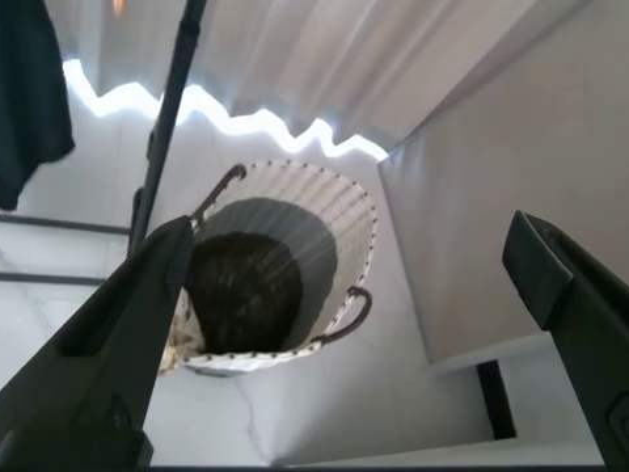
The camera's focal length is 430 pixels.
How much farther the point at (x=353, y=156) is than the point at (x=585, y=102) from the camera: 54.0 centimeters.
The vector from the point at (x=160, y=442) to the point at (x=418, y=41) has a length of 118.4 centimeters.
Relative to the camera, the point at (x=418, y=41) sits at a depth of 114.0 centimeters.
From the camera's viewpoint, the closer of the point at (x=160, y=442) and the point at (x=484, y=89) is the point at (x=160, y=442).
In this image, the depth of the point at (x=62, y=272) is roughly 99.1 centimeters.
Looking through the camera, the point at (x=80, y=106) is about 117.0 centimeters away.
